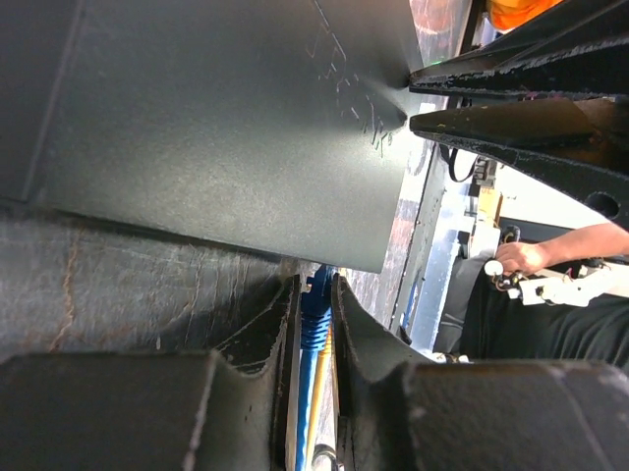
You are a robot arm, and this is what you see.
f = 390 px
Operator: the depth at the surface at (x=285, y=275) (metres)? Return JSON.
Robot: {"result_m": 0.150}
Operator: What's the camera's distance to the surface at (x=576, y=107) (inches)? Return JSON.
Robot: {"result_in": 5.5}
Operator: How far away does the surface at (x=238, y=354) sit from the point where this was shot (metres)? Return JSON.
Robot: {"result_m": 0.076}
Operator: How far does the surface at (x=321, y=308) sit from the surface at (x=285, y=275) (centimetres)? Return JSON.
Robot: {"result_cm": 2.0}
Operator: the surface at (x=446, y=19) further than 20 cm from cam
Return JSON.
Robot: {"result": true}
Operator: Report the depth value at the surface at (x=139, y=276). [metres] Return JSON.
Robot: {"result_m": 0.085}
